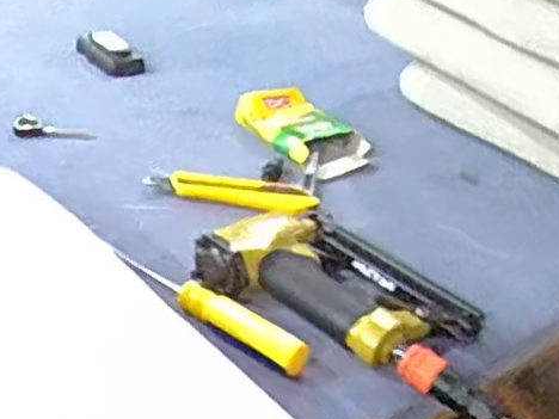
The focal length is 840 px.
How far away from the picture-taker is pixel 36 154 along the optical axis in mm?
813

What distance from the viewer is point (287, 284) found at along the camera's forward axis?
0.646m

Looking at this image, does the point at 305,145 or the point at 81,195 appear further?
the point at 305,145

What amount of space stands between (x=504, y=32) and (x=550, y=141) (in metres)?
0.135

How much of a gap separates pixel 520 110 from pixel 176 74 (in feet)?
1.354

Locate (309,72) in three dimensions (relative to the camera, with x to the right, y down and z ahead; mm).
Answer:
(40, -182, 1110)

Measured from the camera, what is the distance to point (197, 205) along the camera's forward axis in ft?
2.505

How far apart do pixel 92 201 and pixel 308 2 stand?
0.789 meters

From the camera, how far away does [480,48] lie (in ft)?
2.876

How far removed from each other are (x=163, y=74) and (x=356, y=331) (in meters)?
0.522

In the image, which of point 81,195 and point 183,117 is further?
point 183,117

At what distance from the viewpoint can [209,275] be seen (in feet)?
2.146

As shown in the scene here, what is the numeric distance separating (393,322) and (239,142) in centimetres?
33.5

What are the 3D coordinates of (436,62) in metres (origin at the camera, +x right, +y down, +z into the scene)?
(0.175, -0.164, 0.938)

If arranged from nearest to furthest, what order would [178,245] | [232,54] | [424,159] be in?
[178,245], [424,159], [232,54]

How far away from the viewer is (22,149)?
2.696 feet

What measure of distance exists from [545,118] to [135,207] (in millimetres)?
408

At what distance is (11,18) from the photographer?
1096mm

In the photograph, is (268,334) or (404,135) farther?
(404,135)

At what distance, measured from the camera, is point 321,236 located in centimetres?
71.3

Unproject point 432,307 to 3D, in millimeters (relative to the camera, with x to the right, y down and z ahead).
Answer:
(119, 76, 648)

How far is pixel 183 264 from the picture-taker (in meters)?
0.683

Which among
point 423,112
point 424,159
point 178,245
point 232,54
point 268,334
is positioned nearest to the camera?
point 268,334
